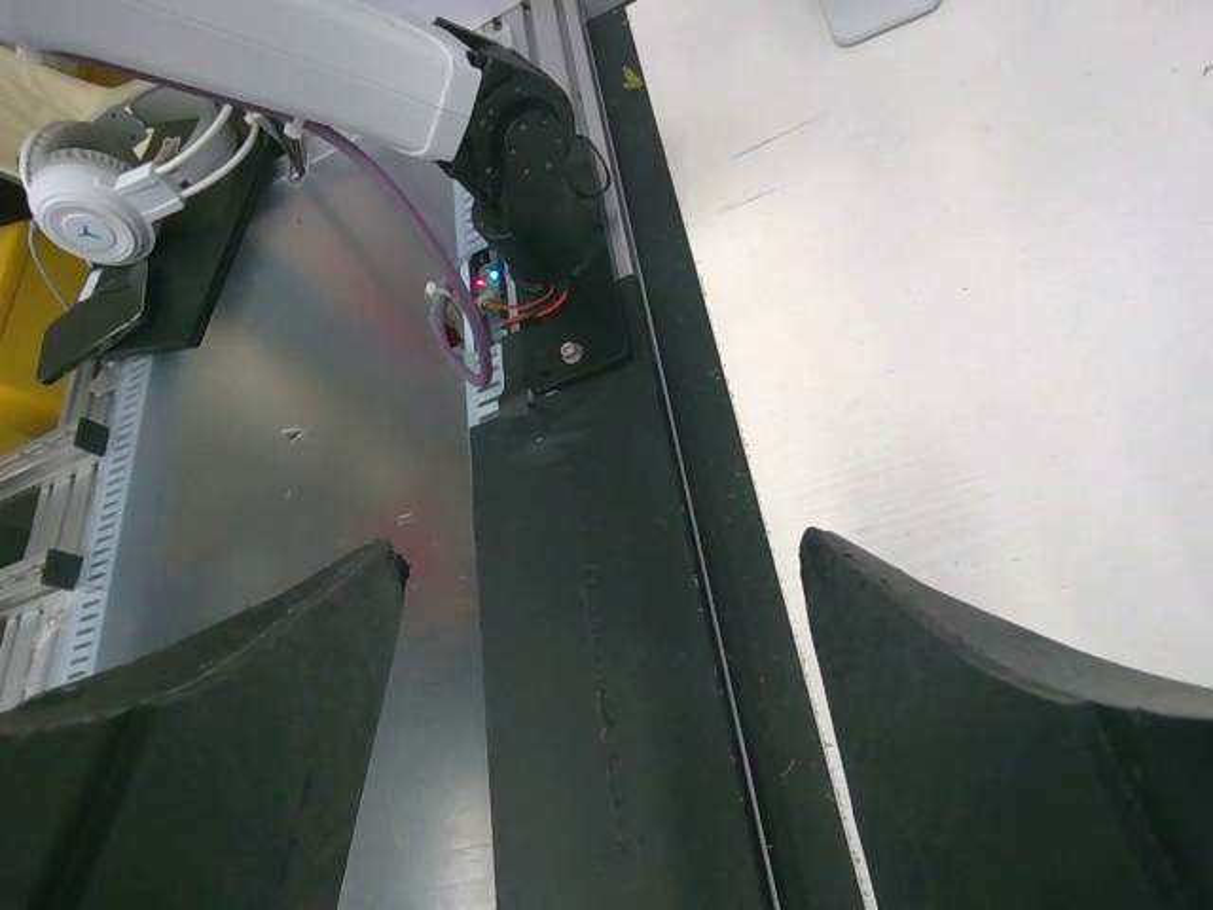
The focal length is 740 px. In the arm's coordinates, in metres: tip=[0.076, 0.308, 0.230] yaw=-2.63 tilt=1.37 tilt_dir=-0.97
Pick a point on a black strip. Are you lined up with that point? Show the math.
Black strip: pixel (810, 857)
Spot straight below the gripper: (806, 705)
Error right in the picture ≈ -0.005 m
Error up in the picture ≈ -0.060 m
Picture right, in the arm's axes = (cos(yaw), sin(yaw)) = (cos(-2.63), sin(-2.63)) = (-0.872, -0.490)
Picture up, in the arm's axes = (-sin(yaw), cos(yaw)) = (0.490, -0.872)
Move = error right × picture right + error up × picture up = -0.005 × (-0.872, -0.490) + (-0.060) × (0.490, -0.872) = (-0.025, 0.055) m
Target = tip + move = (0.076, 0.308) + (-0.025, 0.055) = (0.051, 0.363) m
Distance to move = √((-0.025)² + 0.055²) = 0.060 m
Lined up (within 0.02 m)? 0.060 ≥ 0.02, so no
